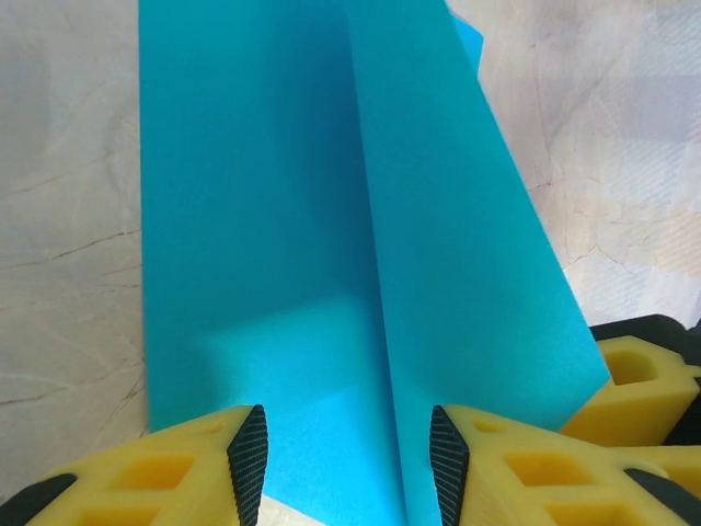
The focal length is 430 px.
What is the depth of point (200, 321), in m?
0.091
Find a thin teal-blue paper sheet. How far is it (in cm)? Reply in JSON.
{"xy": [344, 238], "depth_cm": 11.2}
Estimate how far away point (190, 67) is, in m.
0.077
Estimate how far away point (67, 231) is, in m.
0.071
